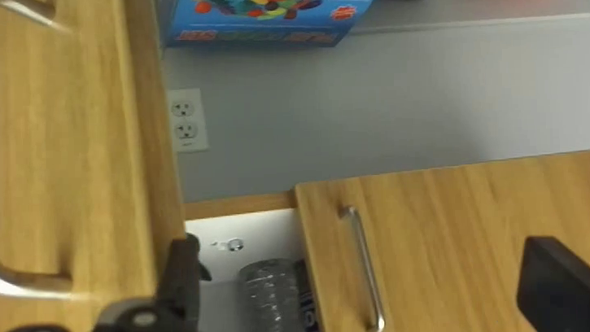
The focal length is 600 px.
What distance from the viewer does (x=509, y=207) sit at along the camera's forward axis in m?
0.575

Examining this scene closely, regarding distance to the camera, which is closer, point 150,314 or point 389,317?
point 150,314

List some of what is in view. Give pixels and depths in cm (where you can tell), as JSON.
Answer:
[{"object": "clear vessel", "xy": [273, 290]}, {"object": "cabinet", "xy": [238, 205], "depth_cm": 53.6}]

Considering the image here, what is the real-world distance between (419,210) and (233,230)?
0.174 m

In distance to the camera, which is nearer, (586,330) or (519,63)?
(586,330)

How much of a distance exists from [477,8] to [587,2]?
0.227 m

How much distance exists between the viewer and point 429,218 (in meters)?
0.553

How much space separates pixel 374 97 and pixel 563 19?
16.46 inches

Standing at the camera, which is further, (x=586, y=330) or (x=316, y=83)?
(x=316, y=83)

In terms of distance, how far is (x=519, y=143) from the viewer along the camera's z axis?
1065 mm

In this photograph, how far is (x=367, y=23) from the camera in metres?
1.071

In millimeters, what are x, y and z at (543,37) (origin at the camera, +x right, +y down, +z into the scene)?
(449, -235, 1147)

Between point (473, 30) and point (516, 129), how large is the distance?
0.197m

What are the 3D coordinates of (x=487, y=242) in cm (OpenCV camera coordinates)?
(17.2, 6.9, 55.5)

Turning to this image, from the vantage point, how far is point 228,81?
98.6cm

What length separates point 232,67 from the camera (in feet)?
3.270

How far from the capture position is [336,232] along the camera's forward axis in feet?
1.734

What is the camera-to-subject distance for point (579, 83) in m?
1.131
